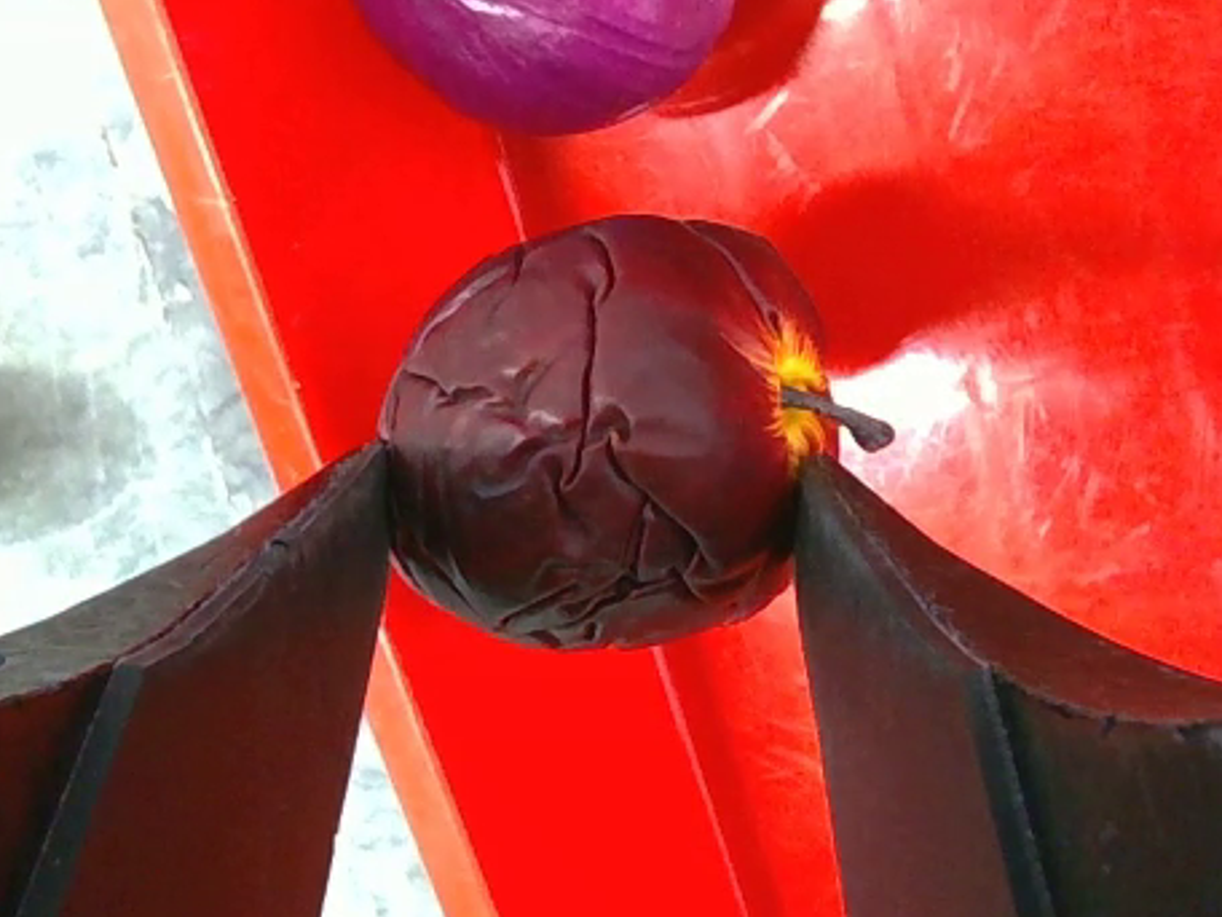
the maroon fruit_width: 6.0 centimeters.
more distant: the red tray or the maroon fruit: The red tray.
